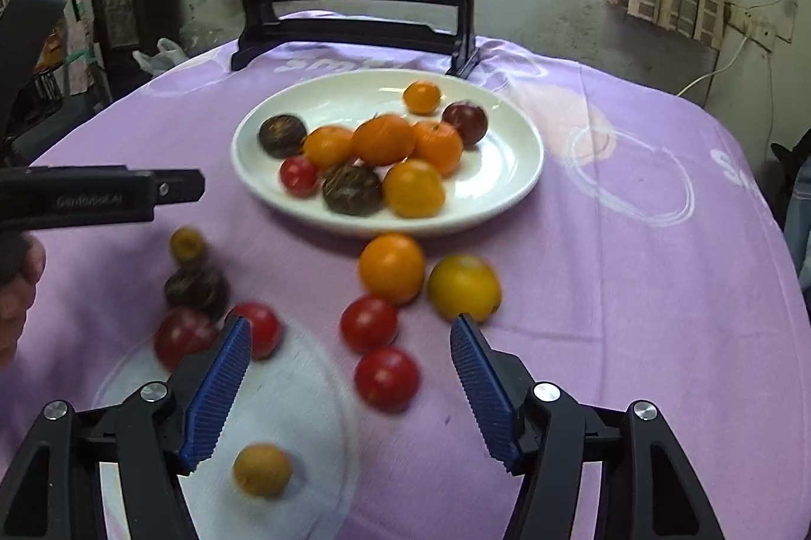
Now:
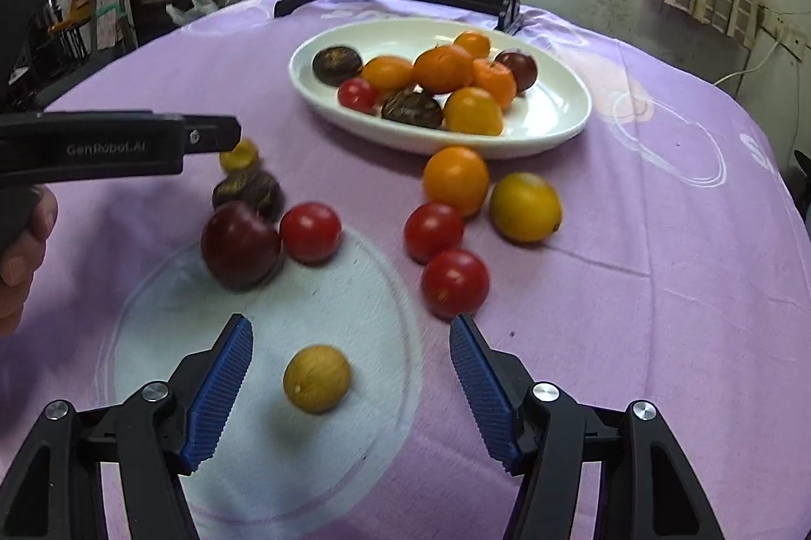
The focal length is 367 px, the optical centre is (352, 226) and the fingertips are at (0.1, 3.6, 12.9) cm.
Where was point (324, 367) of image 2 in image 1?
[265, 465]
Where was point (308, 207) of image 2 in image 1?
[248, 308]
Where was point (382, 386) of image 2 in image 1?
[323, 473]
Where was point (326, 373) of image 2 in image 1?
[267, 470]
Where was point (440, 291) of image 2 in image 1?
[370, 391]
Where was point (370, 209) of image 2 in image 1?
[311, 299]
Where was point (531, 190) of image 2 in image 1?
[467, 274]
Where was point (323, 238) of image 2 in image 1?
[263, 337]
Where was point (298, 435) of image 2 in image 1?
[249, 517]
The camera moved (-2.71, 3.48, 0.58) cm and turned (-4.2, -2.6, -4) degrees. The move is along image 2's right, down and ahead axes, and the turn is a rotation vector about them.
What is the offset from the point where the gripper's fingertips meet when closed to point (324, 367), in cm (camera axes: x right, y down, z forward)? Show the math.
In image 1: (265, 465)
Lens distortion: too large to triangulate
Estimated depth ~ 13.0 cm
Right of the camera ~ -1.0 cm
Down from the camera ~ 5.3 cm
From the fingertips = (right, down, depth) - fingertips = (-1.0, 5.3, 13.0) - (0.1, 3.6, 12.9) = (-1.1, 1.7, 0.1) cm
Between the fingers? maybe
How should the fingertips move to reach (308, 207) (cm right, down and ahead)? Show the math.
In image 1: (248, 308)
Lens distortion: small
Without the rotation = (248, 308) rotated by (4.2, 2.6, 4) degrees = (263, 273)
Disparity in y = 273 - 207 = 66 px
Pixels from centre = 273 - 226 = 47 px
Depth = (focal length * move down - pixels from centre * move ahead) / disparity = (367 * 3.48 - 47 * 0.58) / 66 = (1277.16 - 27.26) / 66 = 1249.9 / 66 = 18.9 cm
Right of the camera = (x - centre x) * depth / focal length = (308 - 352) * 18.9 / 367 = -2.3 cm
Down from the camera = (y - centre y) * depth / focal length = (207 - 226) * 18.9 / 367 = -1.0 cm
From the fingertips = (right, down, depth) - fingertips = (-2.3, -1.0, 18.9) - (0.1, 3.6, 12.9) = (-2.4, -4.6, 6.0) cm
Between the fingers? no
